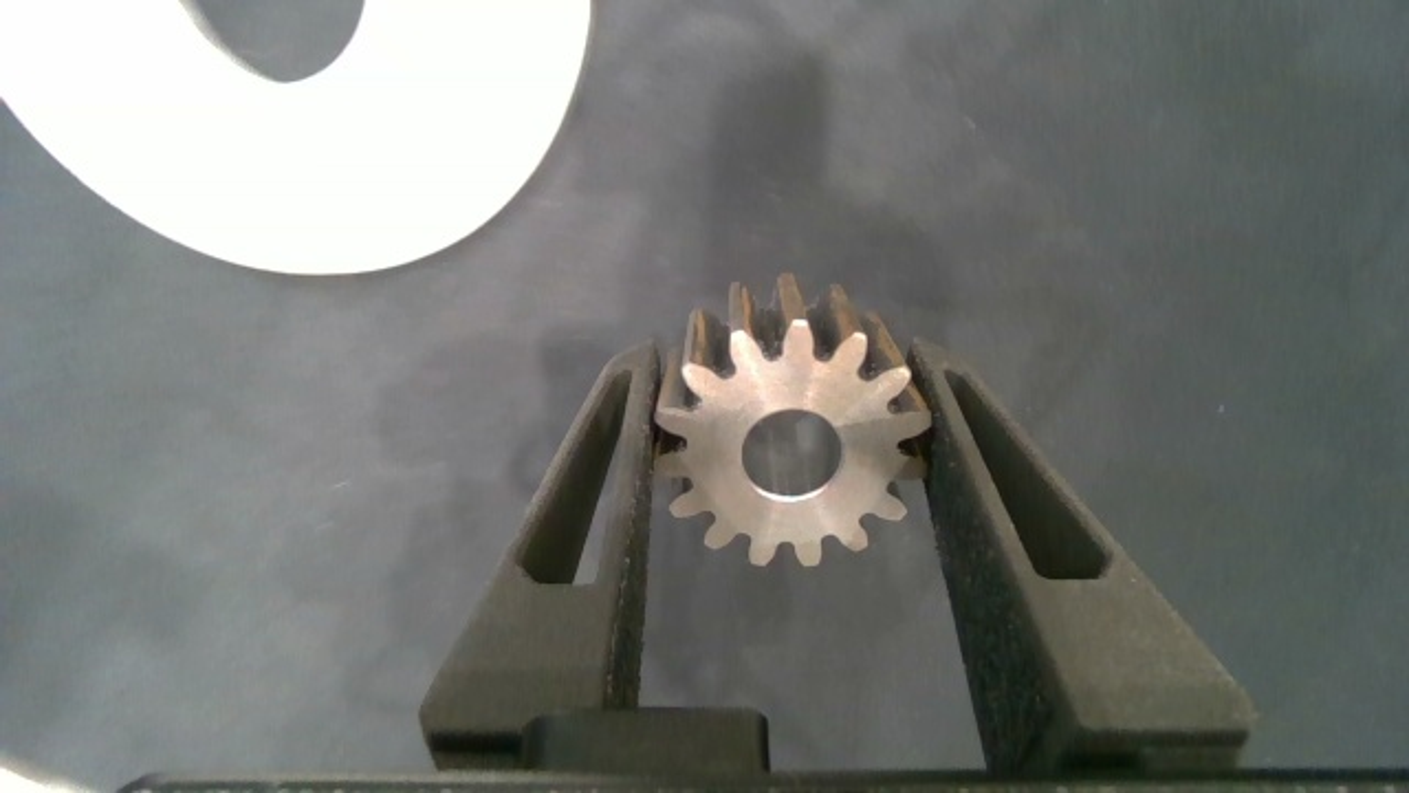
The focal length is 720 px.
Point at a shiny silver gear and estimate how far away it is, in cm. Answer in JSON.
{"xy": [795, 360], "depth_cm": 10.2}
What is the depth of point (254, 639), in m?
0.234
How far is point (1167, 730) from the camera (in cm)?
6.2
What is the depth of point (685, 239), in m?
0.183
